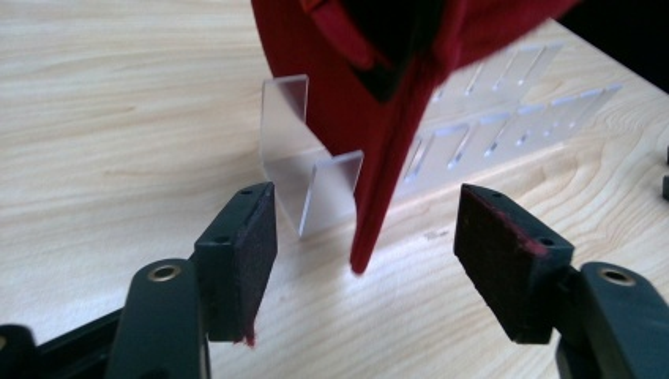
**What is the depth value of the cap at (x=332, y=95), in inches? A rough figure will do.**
The cap at (x=332, y=95) sits about 7 in away.

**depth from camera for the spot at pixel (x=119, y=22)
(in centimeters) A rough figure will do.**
Approximately 30 cm.

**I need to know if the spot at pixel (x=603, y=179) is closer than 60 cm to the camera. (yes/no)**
yes

